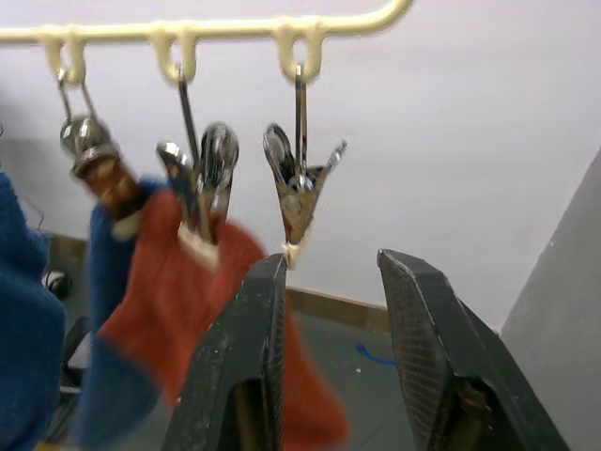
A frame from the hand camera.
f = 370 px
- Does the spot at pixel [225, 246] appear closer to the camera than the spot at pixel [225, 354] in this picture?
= No.
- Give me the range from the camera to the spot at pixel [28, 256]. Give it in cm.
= 23.0
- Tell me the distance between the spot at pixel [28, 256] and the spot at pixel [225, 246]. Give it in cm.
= 16.3
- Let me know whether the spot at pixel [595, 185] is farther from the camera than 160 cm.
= No.
